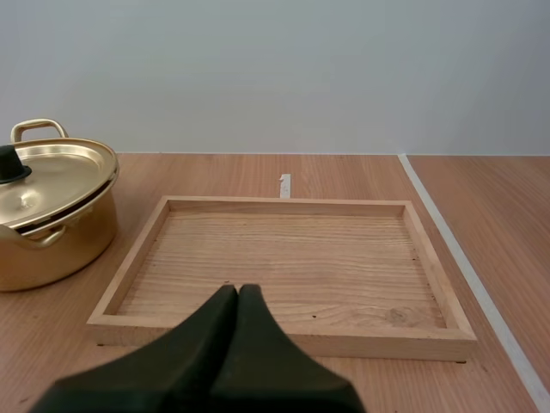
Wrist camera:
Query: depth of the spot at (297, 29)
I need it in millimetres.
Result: 386mm
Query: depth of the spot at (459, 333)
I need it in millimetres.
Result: 219mm
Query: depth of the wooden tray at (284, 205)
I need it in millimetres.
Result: 345mm
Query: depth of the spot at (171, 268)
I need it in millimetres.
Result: 289mm
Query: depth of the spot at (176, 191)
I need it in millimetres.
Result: 408mm
